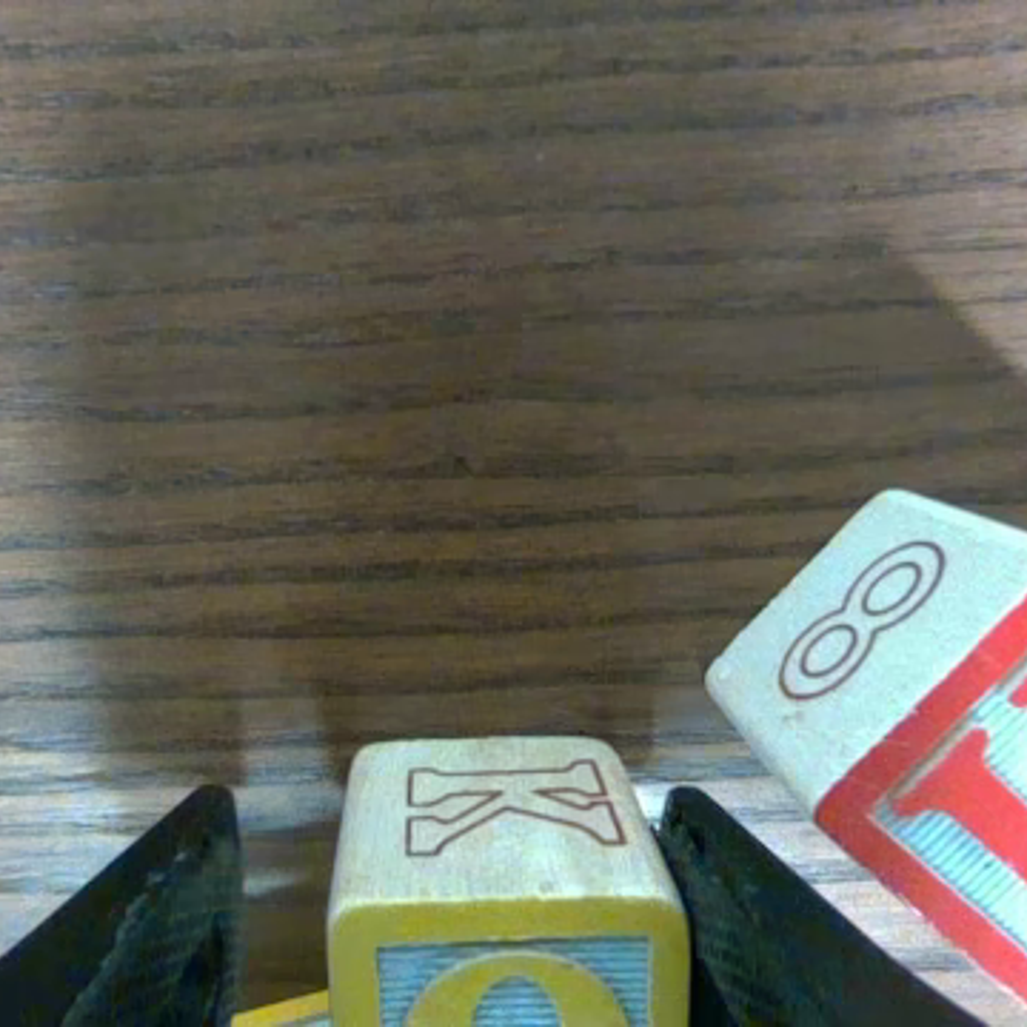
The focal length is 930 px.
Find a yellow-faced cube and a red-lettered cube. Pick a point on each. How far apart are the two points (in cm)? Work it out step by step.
Yellow-faced cube: at (503, 897), depth ≈ 7.3 cm
Red-lettered cube: at (1017, 751), depth ≈ 7.4 cm
Offset across the image ≈ 4.3 cm
Depth offset = 7.4 - 7.3 = 0.1 cm
Straight-line distance = √(offset across the image² + depth offset²) = √(4.3² + 0.1²) = 4.3 cm
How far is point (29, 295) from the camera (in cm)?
9.5
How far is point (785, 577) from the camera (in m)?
0.102
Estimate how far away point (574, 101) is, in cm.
9.3
